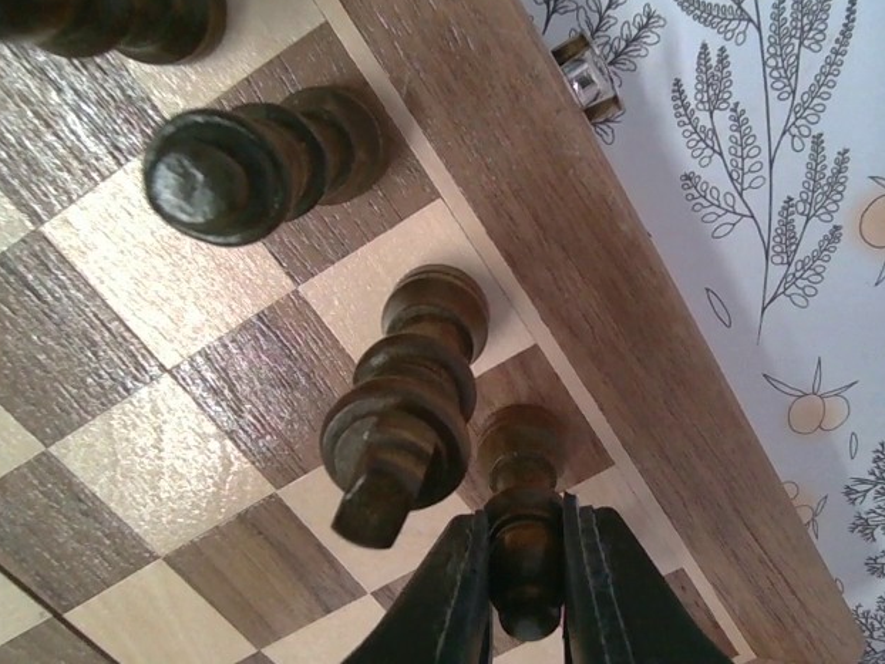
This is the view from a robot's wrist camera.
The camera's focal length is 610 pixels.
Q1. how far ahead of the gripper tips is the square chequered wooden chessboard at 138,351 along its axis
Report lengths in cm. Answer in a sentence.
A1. Moving straight along its axis, the tool tip reaches the level of the square chequered wooden chessboard at 138,351 after 2.3 centimeters.

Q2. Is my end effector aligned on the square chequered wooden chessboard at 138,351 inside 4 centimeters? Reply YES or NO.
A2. NO

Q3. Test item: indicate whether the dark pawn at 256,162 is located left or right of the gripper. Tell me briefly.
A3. The dark pawn at 256,162 lies to the gripper's left.

